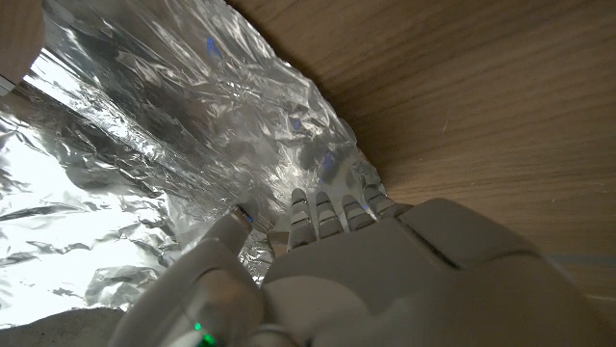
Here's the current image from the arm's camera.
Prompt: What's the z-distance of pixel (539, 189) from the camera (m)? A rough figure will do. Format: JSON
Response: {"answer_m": 0.15}

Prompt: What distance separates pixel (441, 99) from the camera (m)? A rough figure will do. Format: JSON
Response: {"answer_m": 0.12}

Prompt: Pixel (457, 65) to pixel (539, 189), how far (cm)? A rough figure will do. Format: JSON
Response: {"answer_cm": 12}

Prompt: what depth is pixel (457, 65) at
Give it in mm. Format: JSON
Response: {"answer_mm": 109}

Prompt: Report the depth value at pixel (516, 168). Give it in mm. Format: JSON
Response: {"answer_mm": 144}

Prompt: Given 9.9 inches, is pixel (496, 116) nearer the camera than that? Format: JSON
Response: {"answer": true}

